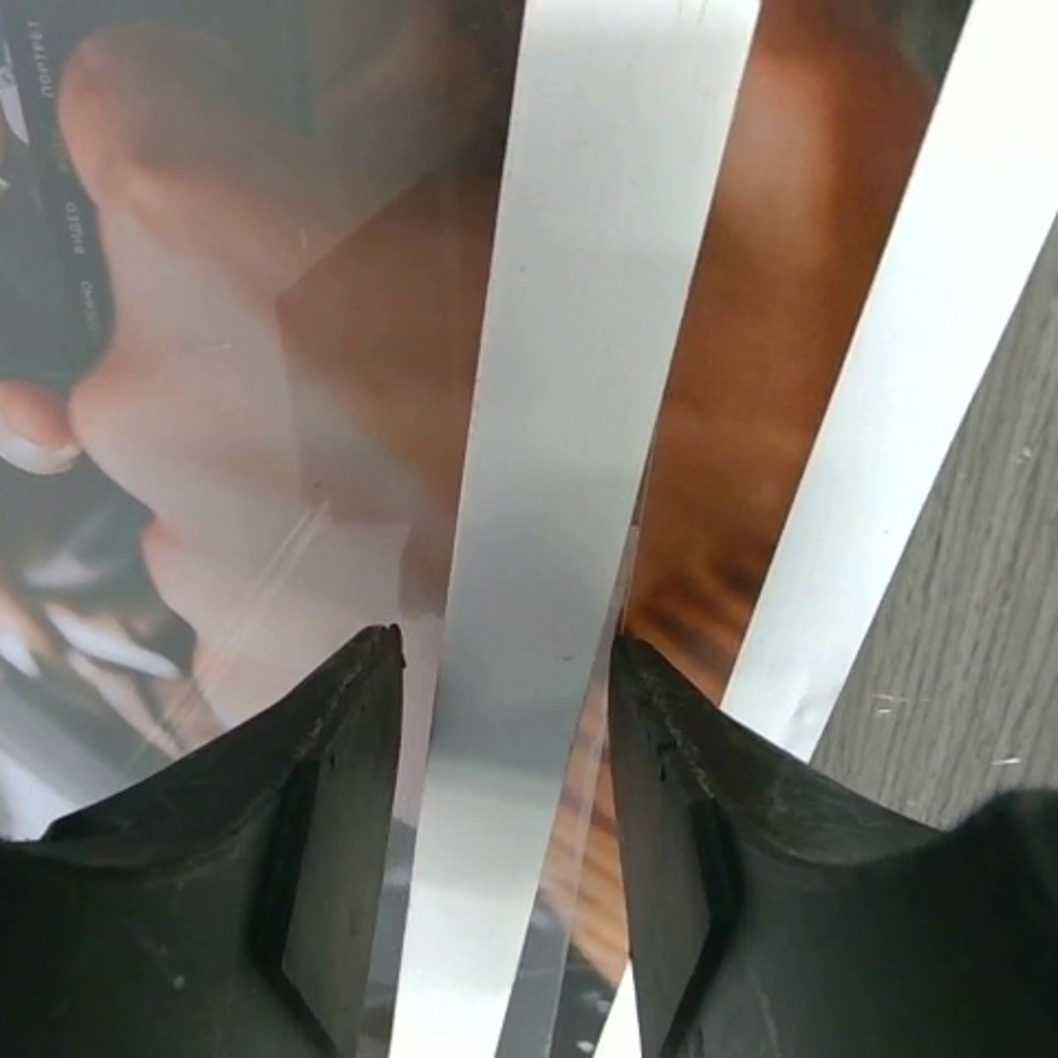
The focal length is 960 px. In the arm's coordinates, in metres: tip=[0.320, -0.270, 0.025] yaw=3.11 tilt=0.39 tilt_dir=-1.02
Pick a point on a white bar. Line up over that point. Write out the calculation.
White bar: pixel (1041, 56)
Spot straight below the gripper: (501, 649)
Error right in the image ~ 0.057 m
Error up in the image ~ 0.085 m
Image right, in the arm's axes = (cos(yaw), sin(yaw)) = (cos(3.11), sin(3.11)) = (-1.000, 0.032)
Image up, in the arm's axes = (-sin(yaw), cos(yaw)) = (-0.032, -1.000)
Move = error right * image right + error up * image up = 0.057 * (-1.000, 0.032) + 0.085 * (-0.032, -1.000) = (-0.060, -0.083) m
Goal = tip + move = (0.320, -0.270) + (-0.060, -0.083) = (0.260, -0.353) m
Distance to move = sqrt((-0.060)**2 + (-0.083)**2) = 0.102 m
Lined up to begin with (within 0.02 m)? 0.102 >= 0.02, so no
